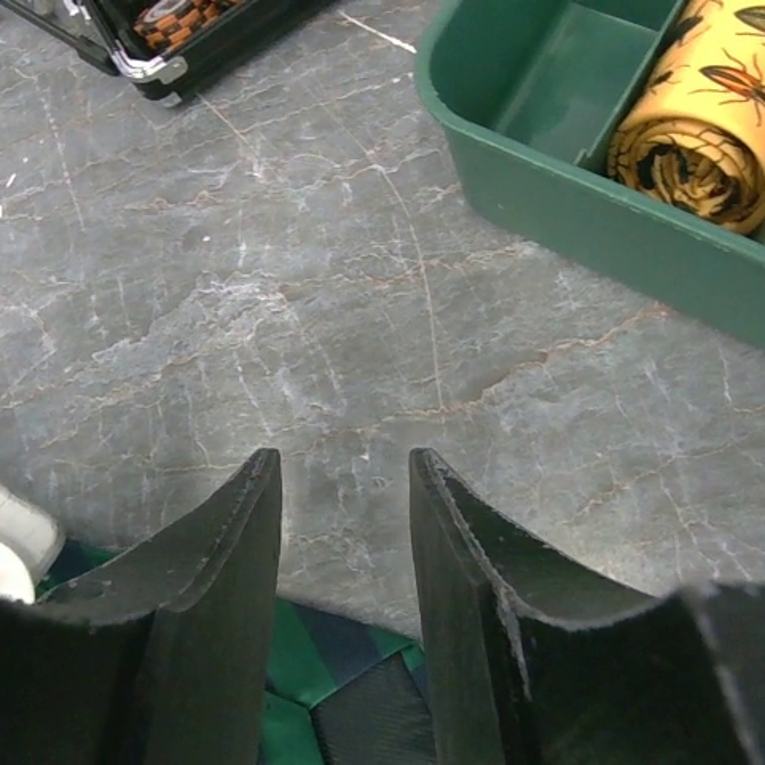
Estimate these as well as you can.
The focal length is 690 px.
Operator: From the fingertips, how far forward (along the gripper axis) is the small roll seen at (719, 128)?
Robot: 0.107 metres
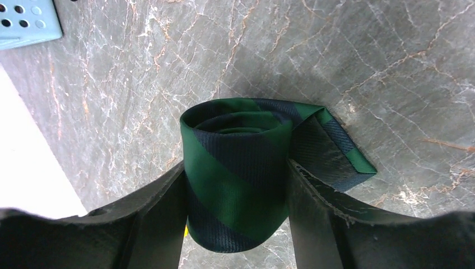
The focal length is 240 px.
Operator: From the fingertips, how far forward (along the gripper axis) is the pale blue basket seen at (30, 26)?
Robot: 0.200 metres
